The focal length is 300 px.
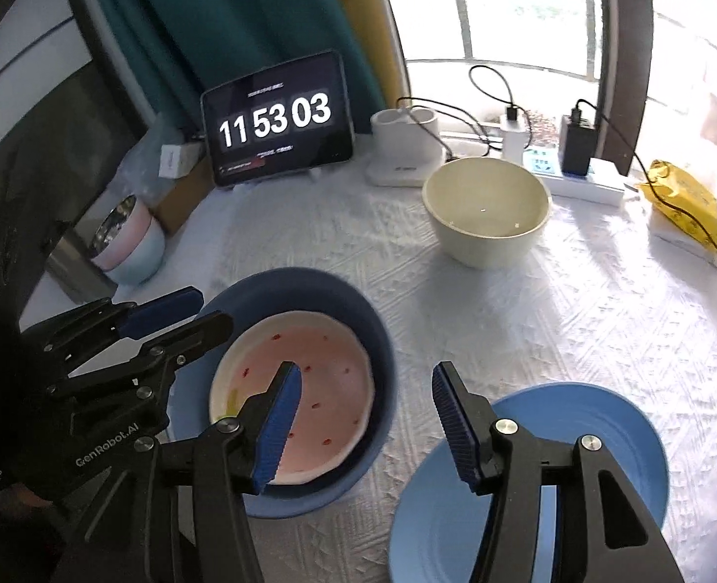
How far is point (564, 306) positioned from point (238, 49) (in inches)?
22.12

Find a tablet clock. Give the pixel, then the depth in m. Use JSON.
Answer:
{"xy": [277, 119], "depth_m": 0.386}

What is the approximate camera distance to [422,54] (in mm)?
1419

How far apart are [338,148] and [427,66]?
163.0cm

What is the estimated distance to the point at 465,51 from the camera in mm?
1278

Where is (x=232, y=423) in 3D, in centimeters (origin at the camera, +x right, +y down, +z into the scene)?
(-3.8, 3.9, 7.8)

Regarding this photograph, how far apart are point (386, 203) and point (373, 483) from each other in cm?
29.1

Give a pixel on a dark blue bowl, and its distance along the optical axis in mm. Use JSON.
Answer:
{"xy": [378, 325], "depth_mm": 167}

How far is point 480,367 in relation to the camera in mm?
216

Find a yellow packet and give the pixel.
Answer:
(684,202)

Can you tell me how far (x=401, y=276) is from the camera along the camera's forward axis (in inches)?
11.20

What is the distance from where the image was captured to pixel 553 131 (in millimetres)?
1197

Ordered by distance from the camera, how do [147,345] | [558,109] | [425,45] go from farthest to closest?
[425,45] > [558,109] > [147,345]

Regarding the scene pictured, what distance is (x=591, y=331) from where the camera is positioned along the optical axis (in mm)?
201

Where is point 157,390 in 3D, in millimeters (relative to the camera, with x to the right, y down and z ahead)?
(-77, 38, 91)

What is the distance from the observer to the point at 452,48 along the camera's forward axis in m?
1.30

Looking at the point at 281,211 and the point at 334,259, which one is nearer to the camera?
the point at 334,259

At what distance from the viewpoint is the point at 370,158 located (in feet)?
1.35

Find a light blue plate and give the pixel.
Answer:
(620, 425)

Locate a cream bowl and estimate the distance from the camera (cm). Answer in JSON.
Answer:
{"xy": [488, 212], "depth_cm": 28.9}

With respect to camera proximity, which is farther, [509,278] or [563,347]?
[509,278]

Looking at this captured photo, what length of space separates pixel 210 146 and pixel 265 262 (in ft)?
0.85
